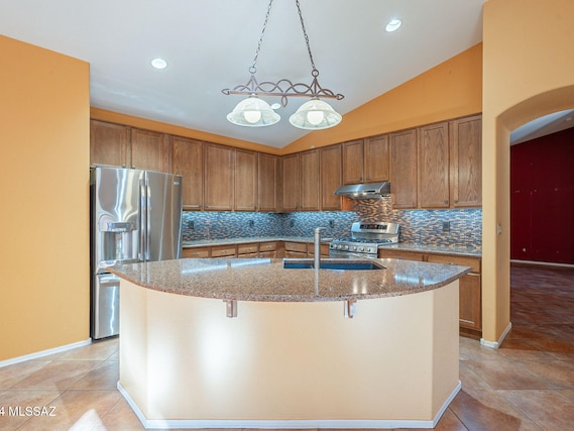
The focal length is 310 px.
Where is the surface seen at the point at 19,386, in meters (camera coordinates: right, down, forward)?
(-2.03, 1.30, 2.39)

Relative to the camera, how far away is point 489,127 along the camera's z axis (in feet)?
9.84

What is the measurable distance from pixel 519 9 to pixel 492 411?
11.1ft

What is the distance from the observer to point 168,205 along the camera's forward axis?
148 inches

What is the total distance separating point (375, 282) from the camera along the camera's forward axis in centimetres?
171

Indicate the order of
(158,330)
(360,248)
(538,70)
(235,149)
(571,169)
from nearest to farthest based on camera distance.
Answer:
(158,330)
(538,70)
(360,248)
(235,149)
(571,169)

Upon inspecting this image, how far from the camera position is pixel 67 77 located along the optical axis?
3043 mm

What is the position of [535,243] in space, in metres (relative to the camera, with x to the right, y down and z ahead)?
(6.15, 0.70, 7.63)

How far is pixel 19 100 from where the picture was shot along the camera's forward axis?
2796mm

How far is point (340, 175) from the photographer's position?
15.8 ft

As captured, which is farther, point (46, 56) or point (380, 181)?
point (380, 181)

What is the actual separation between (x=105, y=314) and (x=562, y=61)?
4876 mm

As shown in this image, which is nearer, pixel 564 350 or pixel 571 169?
pixel 564 350

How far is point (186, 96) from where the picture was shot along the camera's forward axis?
3.88 m

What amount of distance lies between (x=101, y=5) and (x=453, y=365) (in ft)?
12.5

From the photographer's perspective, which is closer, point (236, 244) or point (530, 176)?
point (236, 244)

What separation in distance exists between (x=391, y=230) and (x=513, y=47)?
2.44 m

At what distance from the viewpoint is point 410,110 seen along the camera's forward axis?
4.23 m

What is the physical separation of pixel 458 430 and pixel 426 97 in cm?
370

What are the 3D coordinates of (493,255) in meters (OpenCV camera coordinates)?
(2.00, 0.39, 2.99)

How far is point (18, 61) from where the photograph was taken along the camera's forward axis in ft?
9.14

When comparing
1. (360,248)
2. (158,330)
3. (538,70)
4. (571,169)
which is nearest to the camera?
(158,330)

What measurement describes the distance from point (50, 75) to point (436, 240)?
4.64 meters
